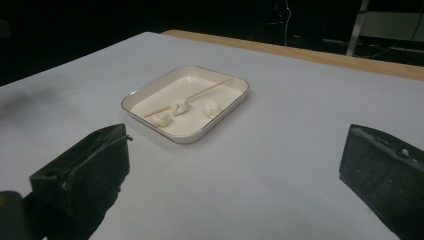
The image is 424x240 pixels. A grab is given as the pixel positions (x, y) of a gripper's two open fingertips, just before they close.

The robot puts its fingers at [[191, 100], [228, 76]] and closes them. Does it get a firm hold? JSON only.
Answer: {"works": true}

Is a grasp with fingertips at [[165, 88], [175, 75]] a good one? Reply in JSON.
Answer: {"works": false, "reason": "slips"}

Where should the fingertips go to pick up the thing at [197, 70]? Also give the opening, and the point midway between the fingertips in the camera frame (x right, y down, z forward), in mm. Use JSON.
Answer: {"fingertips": [[213, 109], [246, 120]], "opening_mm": 52, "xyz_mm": [23, -7, 289]}

